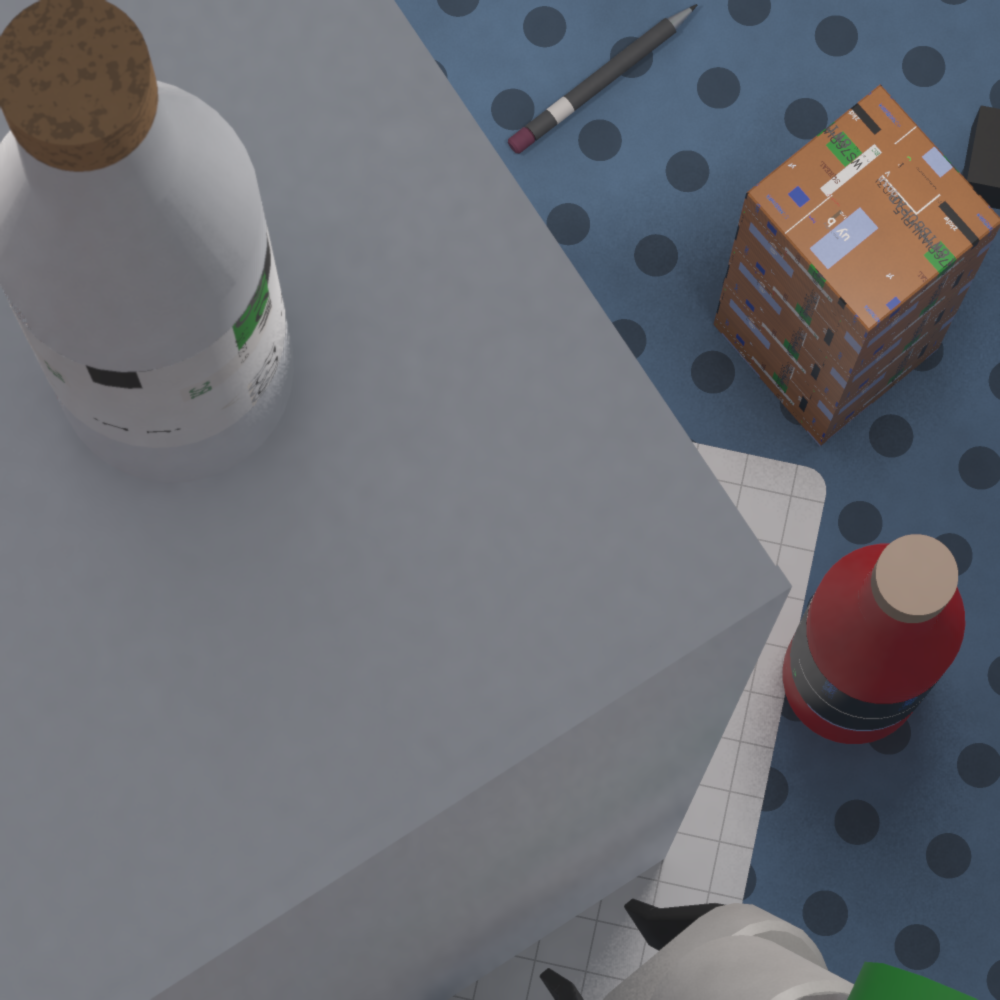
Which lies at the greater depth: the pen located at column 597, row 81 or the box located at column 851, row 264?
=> The pen
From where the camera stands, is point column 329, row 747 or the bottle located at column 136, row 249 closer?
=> The bottle located at column 136, row 249
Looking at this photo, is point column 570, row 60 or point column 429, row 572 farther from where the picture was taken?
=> Point column 570, row 60
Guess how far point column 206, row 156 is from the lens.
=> 73.6 cm
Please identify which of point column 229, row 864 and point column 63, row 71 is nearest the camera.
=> Point column 63, row 71
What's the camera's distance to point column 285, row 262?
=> 90.1 cm
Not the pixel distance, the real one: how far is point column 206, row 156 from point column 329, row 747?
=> 19.3 cm
